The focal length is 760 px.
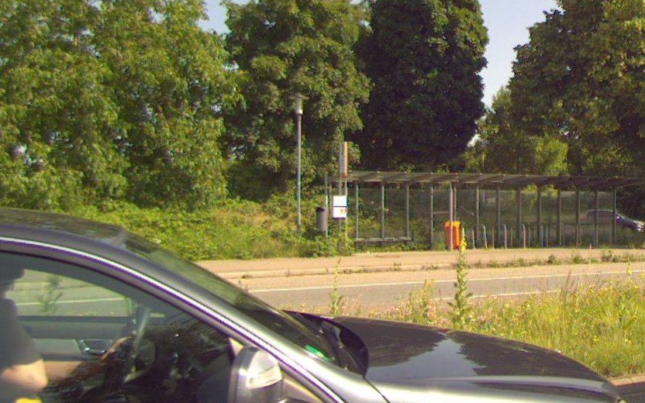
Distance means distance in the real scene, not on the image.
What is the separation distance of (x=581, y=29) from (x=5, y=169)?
64.4 feet

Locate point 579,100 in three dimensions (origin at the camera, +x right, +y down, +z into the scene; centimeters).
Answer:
(969, -371, 2777)

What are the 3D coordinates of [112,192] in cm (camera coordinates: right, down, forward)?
(-652, -28, 2656)

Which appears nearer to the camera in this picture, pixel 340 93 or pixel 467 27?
pixel 340 93

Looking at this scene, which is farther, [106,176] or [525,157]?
[525,157]

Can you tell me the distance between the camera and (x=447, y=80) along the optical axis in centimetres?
3292

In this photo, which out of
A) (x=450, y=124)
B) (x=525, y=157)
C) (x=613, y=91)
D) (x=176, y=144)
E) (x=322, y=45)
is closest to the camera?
(x=176, y=144)

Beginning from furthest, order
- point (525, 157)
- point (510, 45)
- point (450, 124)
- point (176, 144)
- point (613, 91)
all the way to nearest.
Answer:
point (525, 157), point (450, 124), point (510, 45), point (613, 91), point (176, 144)

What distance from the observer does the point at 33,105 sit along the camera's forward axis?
977 inches

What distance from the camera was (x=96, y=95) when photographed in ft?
80.2

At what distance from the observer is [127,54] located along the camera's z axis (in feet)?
80.8

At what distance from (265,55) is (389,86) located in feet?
21.6

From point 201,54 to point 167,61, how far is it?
176 cm

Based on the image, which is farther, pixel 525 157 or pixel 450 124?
pixel 525 157

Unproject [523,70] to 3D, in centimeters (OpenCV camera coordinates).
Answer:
(800, -510, 2976)

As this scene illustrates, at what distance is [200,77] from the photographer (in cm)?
2804

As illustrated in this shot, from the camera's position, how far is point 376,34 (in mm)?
33136

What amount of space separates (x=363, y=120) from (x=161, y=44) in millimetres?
12705

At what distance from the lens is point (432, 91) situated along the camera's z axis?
1282 inches

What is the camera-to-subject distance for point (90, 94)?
79.8 feet

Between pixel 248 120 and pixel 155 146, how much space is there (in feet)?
11.1

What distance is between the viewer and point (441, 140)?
3391cm

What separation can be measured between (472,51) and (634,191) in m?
30.2
